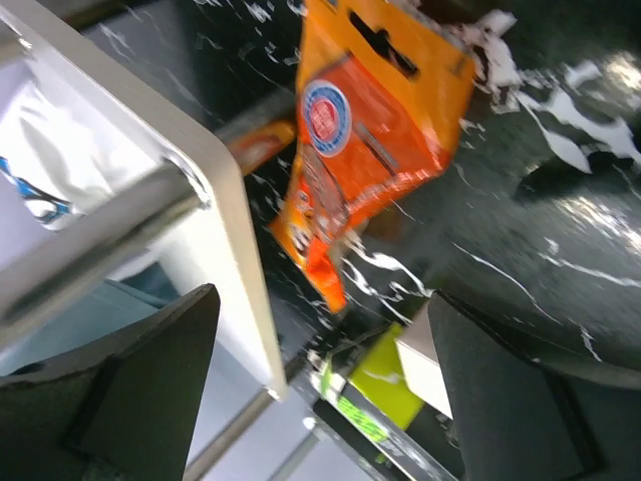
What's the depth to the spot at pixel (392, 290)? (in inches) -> 9.8 inches.
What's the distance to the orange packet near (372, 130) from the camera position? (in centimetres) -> 12.8 centimetres.
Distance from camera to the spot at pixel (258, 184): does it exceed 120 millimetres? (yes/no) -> yes
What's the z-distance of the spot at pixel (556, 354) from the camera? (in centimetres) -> That's 8.0 centimetres.
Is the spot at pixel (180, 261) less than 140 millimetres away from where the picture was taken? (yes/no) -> no
